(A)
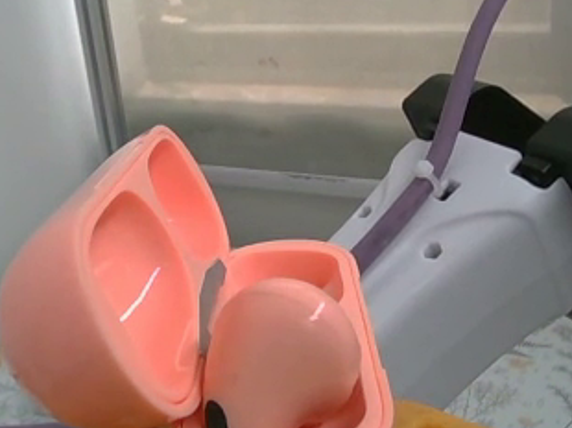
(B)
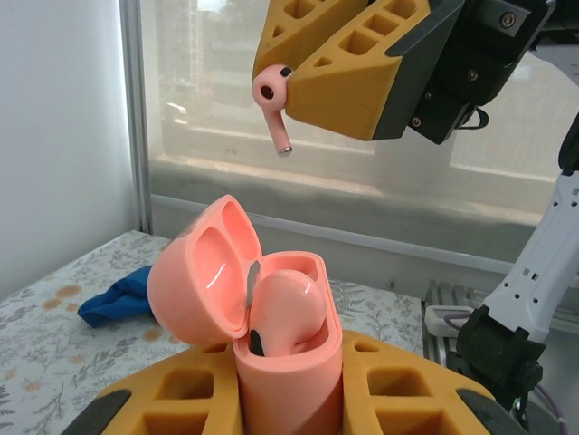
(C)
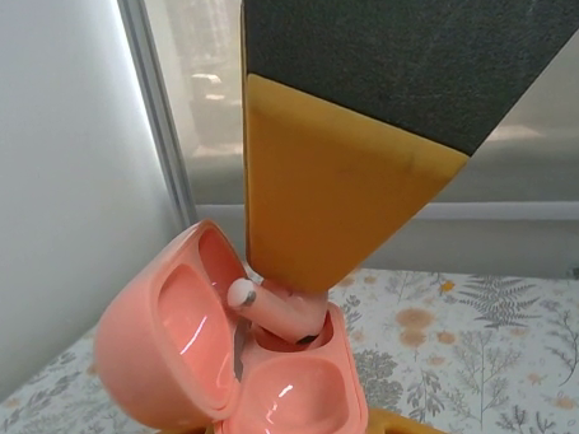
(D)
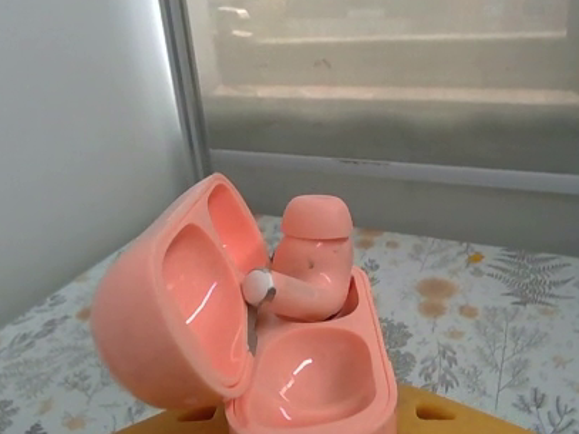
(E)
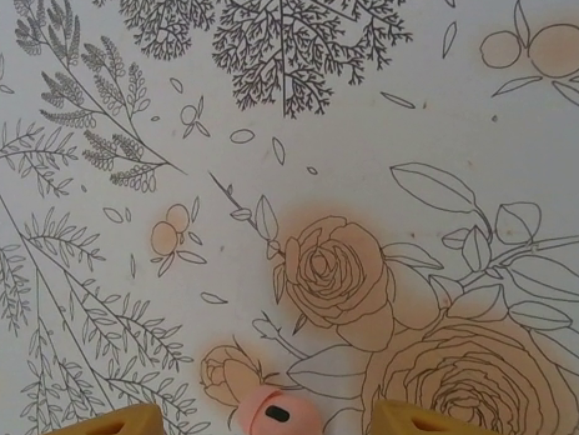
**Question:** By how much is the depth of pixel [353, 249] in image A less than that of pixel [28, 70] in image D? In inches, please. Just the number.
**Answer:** 18.5

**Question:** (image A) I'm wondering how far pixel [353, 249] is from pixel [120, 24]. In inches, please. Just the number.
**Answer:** 32.8

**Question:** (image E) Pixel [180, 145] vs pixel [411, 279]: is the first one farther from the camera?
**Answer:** yes

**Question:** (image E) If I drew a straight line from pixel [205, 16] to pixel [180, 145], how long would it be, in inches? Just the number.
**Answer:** 1.5

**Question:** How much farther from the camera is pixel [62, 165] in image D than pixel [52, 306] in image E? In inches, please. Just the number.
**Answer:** 23.7

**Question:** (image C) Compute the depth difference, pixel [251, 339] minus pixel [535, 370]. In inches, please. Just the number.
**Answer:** -16.4

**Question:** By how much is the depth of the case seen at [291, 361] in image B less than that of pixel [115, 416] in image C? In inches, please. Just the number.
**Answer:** 18.9

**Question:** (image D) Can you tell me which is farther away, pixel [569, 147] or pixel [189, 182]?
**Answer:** pixel [189, 182]

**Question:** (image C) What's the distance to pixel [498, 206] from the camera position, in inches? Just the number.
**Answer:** 30.1

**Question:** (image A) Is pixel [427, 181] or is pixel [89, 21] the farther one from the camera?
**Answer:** pixel [89, 21]

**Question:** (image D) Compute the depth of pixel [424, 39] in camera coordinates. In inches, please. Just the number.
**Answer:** 30.3

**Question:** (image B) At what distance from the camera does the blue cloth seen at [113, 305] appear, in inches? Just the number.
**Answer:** 21.8

